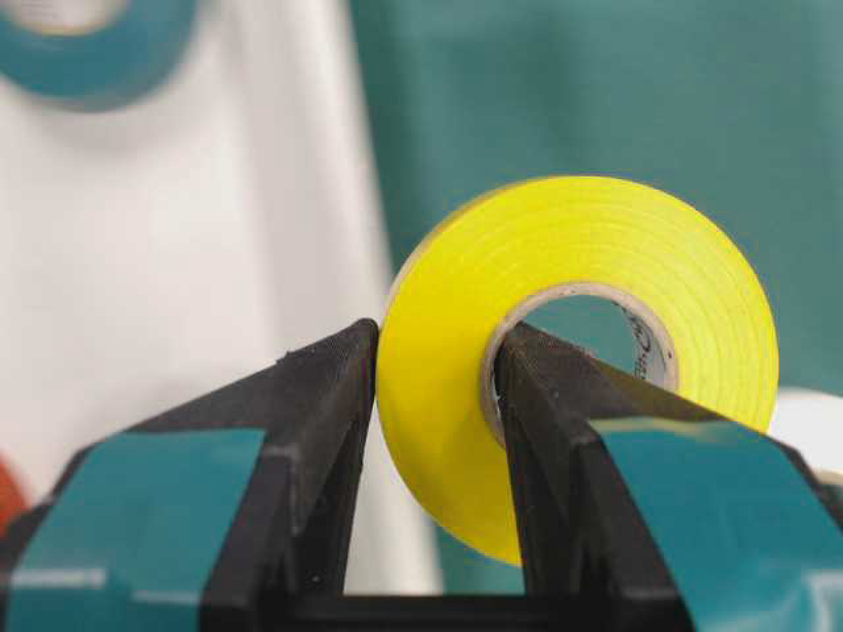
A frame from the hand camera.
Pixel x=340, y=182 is 4.0 centimetres above the table.
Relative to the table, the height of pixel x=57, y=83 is 2.0 centimetres.
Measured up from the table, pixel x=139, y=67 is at 1.9 centimetres.
